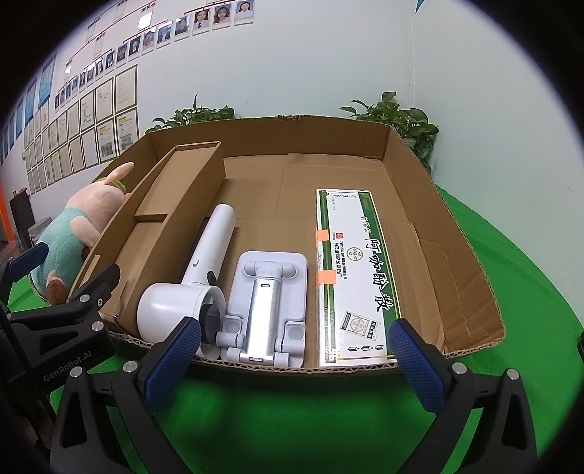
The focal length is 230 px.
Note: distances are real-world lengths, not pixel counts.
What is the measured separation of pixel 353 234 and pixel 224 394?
0.562 ft

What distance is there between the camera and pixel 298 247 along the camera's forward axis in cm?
23.8

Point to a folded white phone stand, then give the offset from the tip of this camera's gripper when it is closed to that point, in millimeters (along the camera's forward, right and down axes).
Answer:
(266,303), offset (42, -22, 4)

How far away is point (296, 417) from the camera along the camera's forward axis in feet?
0.416

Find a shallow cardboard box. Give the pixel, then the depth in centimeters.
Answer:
(456, 255), 16.4 centimeters

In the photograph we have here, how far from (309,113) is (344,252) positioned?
1.068 metres

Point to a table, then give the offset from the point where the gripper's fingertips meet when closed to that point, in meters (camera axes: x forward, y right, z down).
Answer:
[292, 408], offset (0.003, -0.002, 0.076)

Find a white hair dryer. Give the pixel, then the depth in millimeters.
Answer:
(197,277), 168 millimeters

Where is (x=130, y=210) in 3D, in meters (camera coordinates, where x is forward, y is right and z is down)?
(0.198, -0.181, -0.046)

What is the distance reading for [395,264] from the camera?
22.0 centimetres

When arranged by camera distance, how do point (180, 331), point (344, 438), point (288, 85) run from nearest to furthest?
point (180, 331) < point (344, 438) < point (288, 85)

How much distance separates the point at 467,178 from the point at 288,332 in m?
0.770

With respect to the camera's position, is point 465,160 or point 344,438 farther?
point 465,160

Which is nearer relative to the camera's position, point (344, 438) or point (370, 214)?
point (344, 438)

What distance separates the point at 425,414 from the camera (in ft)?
0.376

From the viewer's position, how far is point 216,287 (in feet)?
0.493

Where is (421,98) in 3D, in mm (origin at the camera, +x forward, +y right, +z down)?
(756, 613, -738)

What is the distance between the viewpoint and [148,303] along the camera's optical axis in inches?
5.11

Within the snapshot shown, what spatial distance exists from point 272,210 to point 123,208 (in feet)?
0.594

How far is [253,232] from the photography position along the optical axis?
25.3cm

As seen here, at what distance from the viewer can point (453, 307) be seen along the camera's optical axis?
0.528 ft
